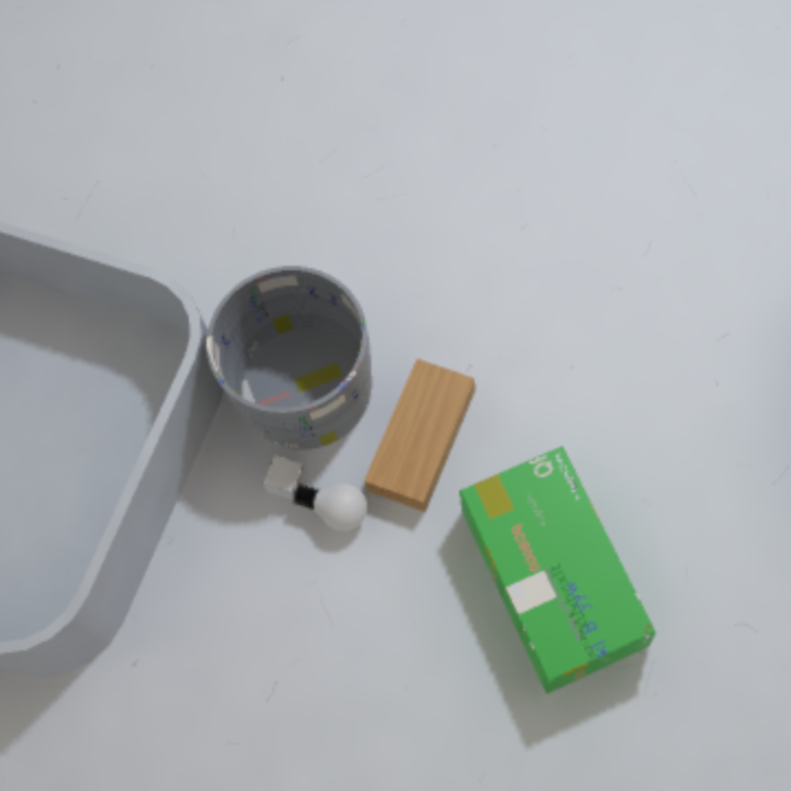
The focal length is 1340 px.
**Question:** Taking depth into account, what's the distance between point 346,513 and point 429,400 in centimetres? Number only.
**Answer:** 7.8

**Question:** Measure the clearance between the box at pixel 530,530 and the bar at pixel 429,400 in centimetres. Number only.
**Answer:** 1.8

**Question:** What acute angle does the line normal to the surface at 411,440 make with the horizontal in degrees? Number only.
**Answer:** 90

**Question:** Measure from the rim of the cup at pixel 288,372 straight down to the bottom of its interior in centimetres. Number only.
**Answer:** 6.5

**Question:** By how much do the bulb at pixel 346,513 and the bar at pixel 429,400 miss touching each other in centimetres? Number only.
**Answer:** 0.4

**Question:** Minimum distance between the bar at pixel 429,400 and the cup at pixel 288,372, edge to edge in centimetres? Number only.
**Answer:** 1.7

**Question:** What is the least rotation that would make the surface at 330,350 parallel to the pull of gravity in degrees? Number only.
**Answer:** 90

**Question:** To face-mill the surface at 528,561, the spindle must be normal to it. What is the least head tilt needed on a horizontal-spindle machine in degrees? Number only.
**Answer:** 90

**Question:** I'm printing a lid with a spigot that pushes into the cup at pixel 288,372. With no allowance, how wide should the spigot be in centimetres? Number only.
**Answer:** 7.8

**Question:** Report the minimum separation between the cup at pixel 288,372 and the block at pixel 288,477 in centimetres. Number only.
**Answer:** 0.9

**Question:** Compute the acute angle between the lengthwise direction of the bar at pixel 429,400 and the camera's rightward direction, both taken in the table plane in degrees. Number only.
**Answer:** 68

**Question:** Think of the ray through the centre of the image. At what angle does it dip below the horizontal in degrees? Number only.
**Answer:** 68

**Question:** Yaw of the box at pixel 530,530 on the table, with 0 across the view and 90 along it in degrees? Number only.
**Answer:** 67

